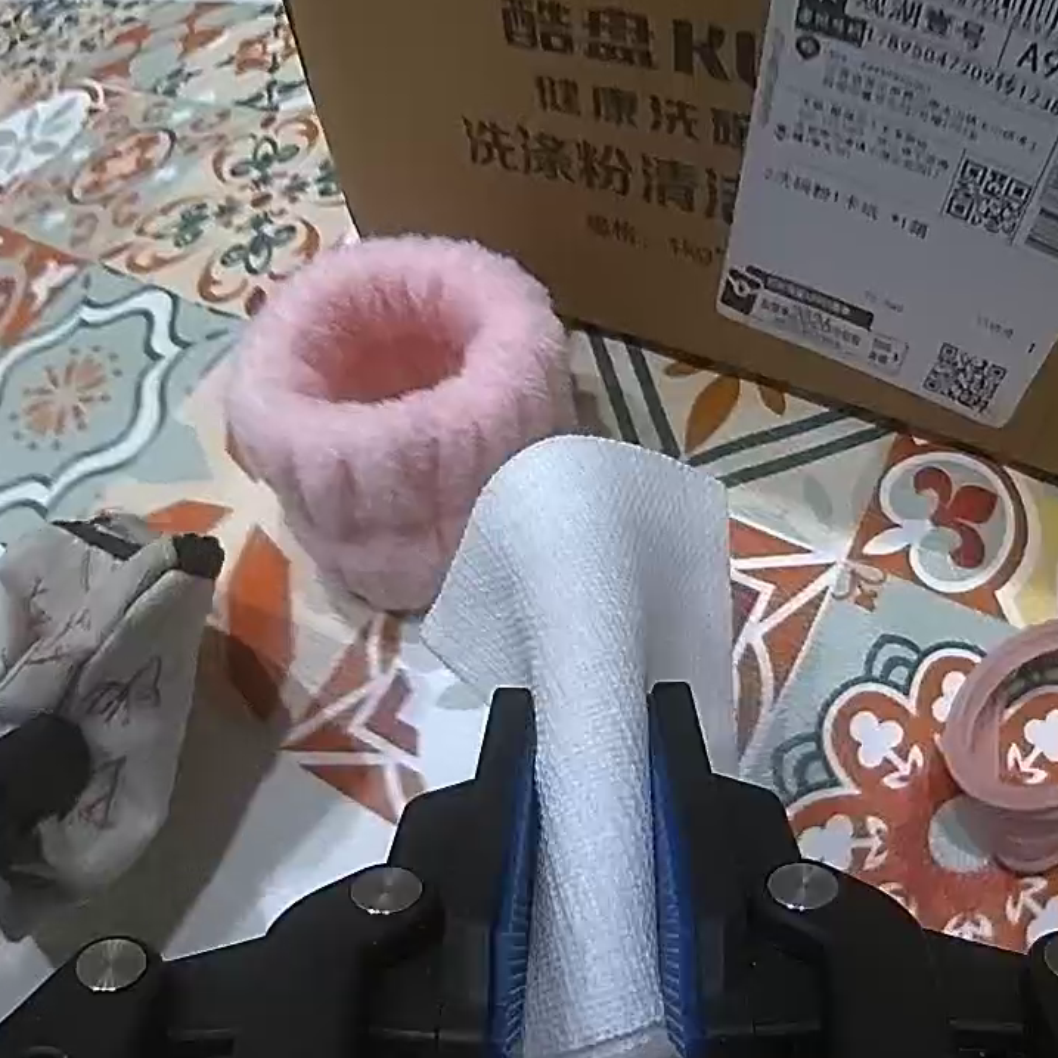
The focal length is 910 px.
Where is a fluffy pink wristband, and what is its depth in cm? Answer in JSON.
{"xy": [371, 465], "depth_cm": 16.3}
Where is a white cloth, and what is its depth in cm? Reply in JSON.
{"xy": [585, 586], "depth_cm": 11.9}
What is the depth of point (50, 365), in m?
0.258
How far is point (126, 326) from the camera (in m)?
0.265
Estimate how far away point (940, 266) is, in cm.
16.9
